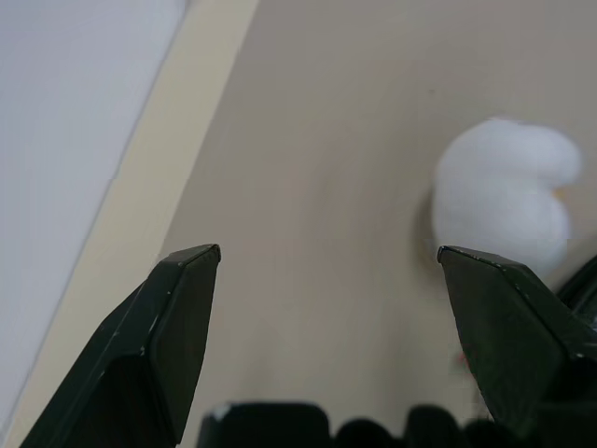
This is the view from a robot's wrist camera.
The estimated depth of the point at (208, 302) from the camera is 8.9 centimetres.
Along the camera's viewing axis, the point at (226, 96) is 36.2 centimetres out.
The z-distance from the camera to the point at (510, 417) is 6.9 centimetres.
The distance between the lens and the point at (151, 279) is 7.2 centimetres.
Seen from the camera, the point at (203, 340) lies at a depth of 8.3 centimetres.
